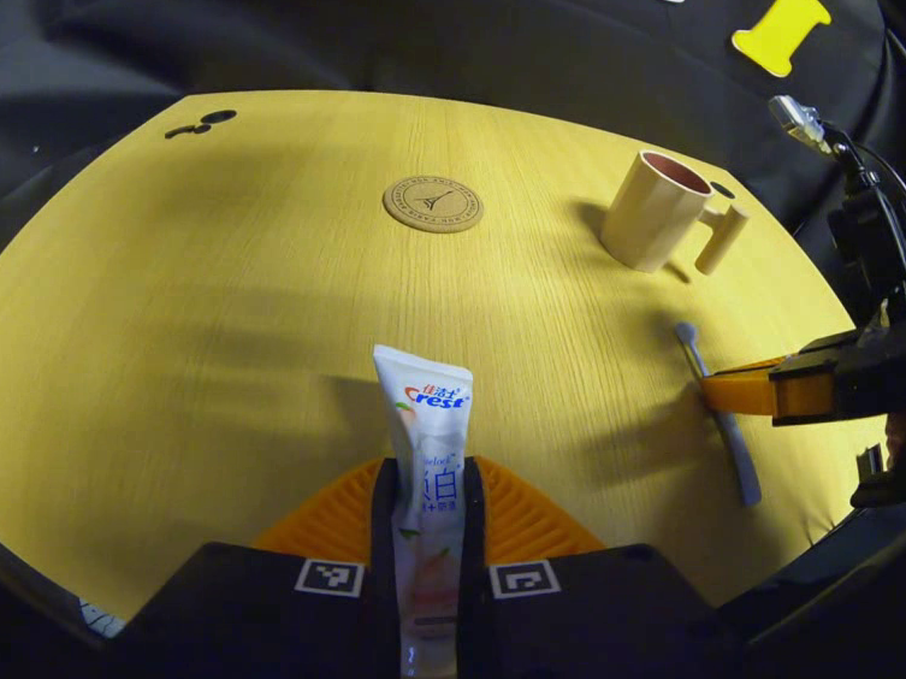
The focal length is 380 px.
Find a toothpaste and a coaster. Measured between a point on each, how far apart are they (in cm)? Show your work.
Toothpaste: pixel (428, 480), depth ≈ 11.6 cm
Coaster: pixel (432, 202), depth ≈ 34.5 cm
Gap in the image plane ≈ 16.7 cm
Depth gap = 34.5 - 11.6 = 22.9 cm
Total distance = √(gap in the image plane² + depth gap²) = √(16.7² + 22.9²) = 28.3 cm
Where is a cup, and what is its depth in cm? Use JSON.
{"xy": [657, 210], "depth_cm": 28.8}
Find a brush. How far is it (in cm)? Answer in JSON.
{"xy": [723, 420], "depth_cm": 21.6}
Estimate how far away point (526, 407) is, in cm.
21.3
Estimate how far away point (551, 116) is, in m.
0.603
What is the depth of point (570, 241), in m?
0.344
